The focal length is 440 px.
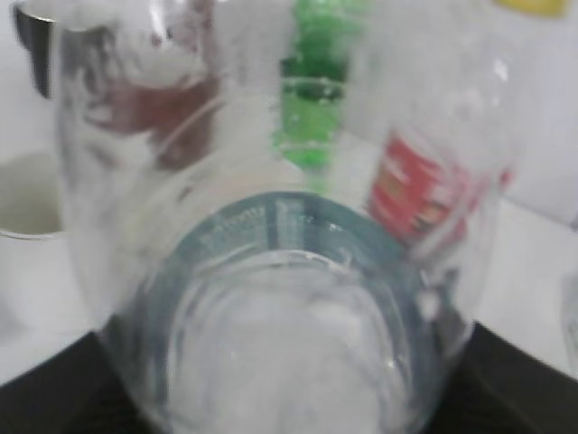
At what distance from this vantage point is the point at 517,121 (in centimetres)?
38.6

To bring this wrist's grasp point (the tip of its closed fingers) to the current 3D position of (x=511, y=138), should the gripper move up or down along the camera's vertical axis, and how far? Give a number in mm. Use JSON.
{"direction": "up", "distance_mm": 80}

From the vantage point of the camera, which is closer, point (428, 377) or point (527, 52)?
point (428, 377)

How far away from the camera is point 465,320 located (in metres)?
0.308

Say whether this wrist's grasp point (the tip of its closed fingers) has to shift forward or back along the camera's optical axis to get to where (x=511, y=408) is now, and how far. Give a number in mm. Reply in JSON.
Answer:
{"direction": "back", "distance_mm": 63}

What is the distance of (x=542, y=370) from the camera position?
2.78 inches

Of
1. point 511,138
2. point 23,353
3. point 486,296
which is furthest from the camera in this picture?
point 511,138

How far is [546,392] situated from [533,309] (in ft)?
0.969

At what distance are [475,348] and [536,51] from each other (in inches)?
13.59

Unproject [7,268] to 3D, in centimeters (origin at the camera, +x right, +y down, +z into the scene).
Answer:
(-17.7, 4.2, 27.9)

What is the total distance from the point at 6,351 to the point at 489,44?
39.8cm

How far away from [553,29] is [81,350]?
0.379 metres

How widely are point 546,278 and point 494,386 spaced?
32.6 cm

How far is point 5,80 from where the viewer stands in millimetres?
434

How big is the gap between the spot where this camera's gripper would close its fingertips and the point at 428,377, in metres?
0.049

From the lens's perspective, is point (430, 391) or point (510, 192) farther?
point (510, 192)

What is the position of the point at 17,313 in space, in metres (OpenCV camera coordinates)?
(-0.164, 0.068, 0.268)

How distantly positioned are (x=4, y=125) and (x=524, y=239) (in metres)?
0.456

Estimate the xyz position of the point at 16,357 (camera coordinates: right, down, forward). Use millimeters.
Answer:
(-155, 89, 253)

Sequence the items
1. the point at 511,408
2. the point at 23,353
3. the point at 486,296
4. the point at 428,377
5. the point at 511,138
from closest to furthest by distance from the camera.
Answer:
the point at 511,408, the point at 428,377, the point at 23,353, the point at 486,296, the point at 511,138

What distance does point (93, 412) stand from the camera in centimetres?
5.9

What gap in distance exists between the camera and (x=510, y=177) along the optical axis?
41.6 cm

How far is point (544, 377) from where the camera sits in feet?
0.223

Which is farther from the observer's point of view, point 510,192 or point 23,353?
point 510,192

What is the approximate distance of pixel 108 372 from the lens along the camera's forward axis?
70 mm

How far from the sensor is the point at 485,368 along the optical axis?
0.071 metres

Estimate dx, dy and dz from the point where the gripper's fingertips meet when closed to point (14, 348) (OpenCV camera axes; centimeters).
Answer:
(-15.7, 5.9, 13.5)
